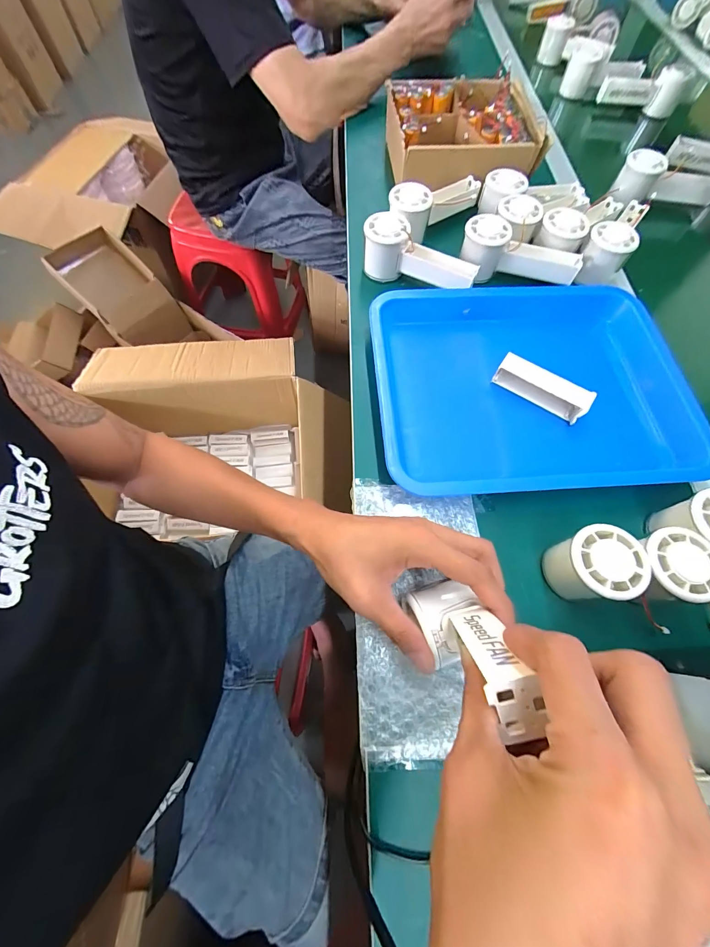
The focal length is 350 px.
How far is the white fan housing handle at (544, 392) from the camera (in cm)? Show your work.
Endpoints: (499, 364), (587, 412)
True size: about 11.1 cm
Apparent size = sqrt((587 - 499)^2 + (412 - 364)^2) = 100 px
Depth = focal length * true size / apparent size = 350 * 11.1 / 100 = 38.9 cm
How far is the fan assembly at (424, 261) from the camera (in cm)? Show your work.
Endpoints: (364, 257), (478, 267)
True size: about 14.6 cm
Apparent size = sqrt((478 - 364)^2 + (267 - 257)^2) = 114 px
Depth = focal length * true size / apparent size = 350 * 14.6 / 114 = 44.8 cm
